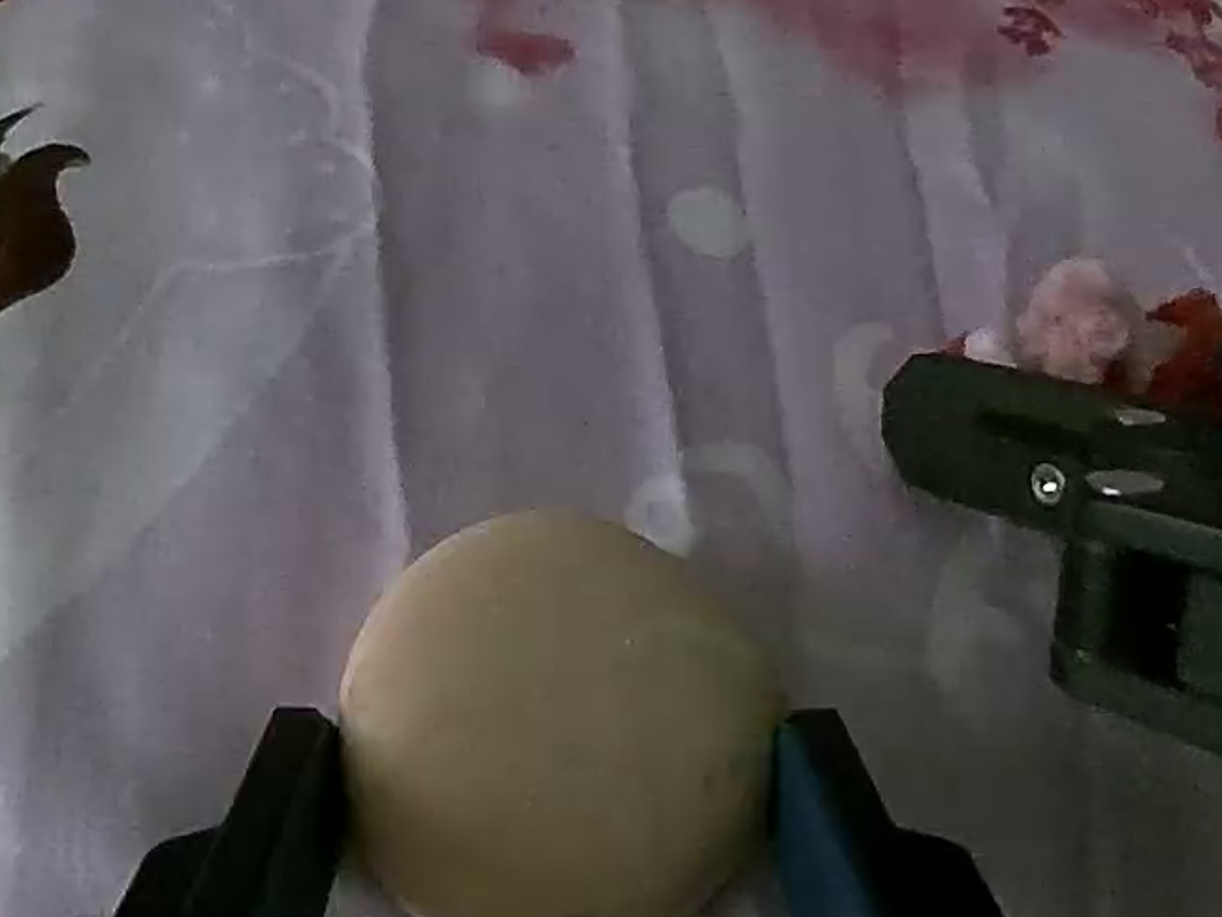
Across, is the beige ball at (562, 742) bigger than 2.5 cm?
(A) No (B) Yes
B
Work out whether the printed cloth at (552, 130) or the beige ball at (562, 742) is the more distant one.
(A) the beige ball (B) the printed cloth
B
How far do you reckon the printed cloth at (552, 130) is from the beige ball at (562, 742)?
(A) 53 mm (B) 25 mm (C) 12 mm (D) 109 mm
D
